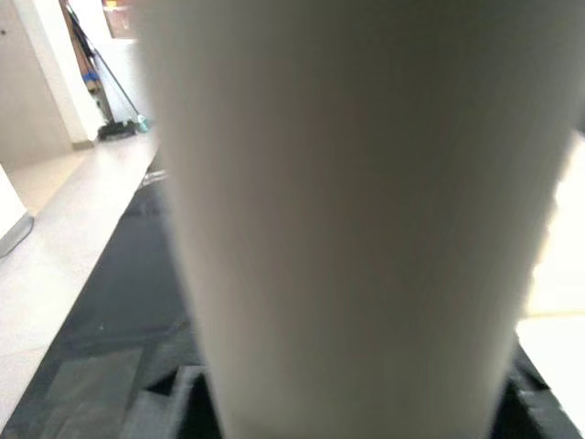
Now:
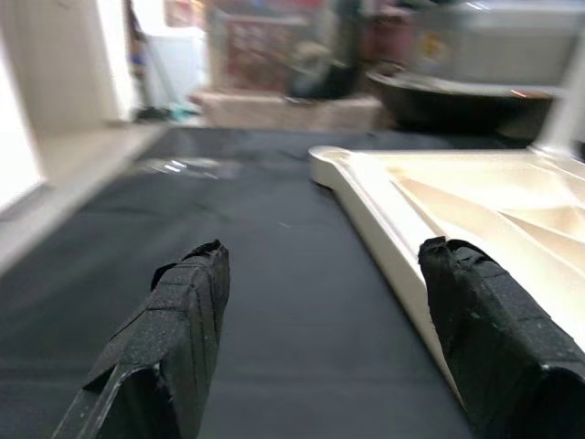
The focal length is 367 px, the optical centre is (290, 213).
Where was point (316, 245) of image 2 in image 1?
hidden
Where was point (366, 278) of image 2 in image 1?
hidden
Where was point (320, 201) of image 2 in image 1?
hidden
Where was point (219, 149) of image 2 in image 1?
hidden
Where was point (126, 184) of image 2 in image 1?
[151, 194]
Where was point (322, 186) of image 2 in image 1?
hidden
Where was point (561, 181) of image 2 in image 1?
hidden
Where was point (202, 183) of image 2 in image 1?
hidden
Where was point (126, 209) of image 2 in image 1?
[162, 214]
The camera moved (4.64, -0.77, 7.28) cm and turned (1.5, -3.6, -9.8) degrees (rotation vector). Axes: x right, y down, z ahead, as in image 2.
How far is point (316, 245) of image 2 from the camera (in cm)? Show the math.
Same point in image 1: hidden, so can't triangulate
Depth by eye: about 35.0 cm
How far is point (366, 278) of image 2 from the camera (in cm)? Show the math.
Same point in image 1: hidden, so can't triangulate
Depth by eye: about 31.0 cm
